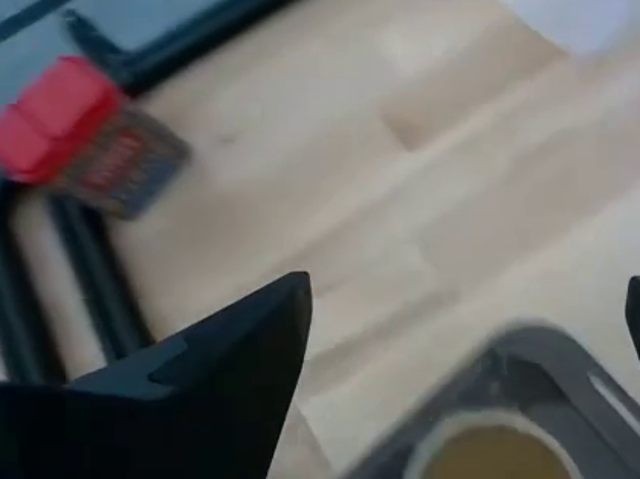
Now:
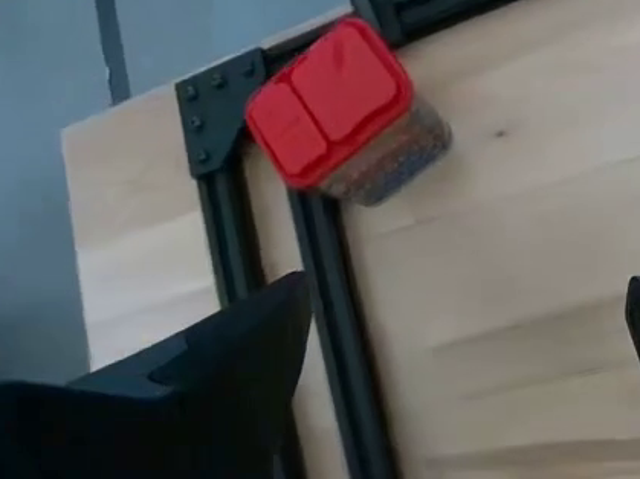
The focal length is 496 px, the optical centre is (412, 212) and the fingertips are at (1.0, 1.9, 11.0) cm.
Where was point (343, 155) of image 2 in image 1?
[67, 150]
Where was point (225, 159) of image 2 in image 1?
out of view
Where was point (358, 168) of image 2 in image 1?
[97, 172]
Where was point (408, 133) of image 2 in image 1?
[135, 137]
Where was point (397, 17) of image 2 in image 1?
[126, 68]
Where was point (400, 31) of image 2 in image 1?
[129, 77]
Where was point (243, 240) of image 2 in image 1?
[17, 287]
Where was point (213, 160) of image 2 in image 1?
out of view
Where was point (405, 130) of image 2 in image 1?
[128, 133]
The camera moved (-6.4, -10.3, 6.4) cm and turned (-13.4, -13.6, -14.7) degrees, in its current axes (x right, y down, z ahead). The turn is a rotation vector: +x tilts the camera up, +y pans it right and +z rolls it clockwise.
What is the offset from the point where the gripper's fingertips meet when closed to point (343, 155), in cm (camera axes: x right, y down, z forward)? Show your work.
Same point in image 1: (67, 150)
Lens distortion: small
Corrected for the turn = (67, 150) rotated by (13.4, 13.6, 14.7) degrees = (240, -27)
Parallax in y = -27 - 155 = -182 px
Pixels from centre = -27 - 212 = -239 px
Depth = (focal length · move down - pixels from centre · move ahead) / parallax = (496 · (-10.3) - (-239) · 6.4) / (-182) = (-5108.8 - (-1529.6)) / (-182) = -3579.2 / (-182) = 19.7 cm
Right of the camera = (x - centre x) · depth / focal length = (343 - 412) · 19.7 / 496 = -2.7 cm
Down from the camera = (y - centre y) · depth / focal length = (155 - 212) · 19.7 / 496 = -2.3 cm
From the fingertips = (right, down, depth) - fingertips = (-2.7, -2.3, 19.7) - (1.0, 1.9, 11.0) = (-3.7, -4.2, 8.7) cm
Between the fingers? no
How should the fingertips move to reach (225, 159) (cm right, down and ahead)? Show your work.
Same point in image 1: out of view, so can't triangulate
Estimated depth ≈ 27.7 cm
Right of the camera = (x - centre x) · depth / focal length = (225 - 412) · 27.7 / 496 = -10.4 cm
Down from the camera = (y - centre y) · depth / focal length = (159 - 212) · 27.7 / 496 = -3.0 cm
From the fingertips = (right, down, depth) - fingertips = (-10.4, -3.0, 27.7) - (1.0, 1.9, 11.0) = (-11.4, -4.9, 16.7) cm
Between the fingers? no
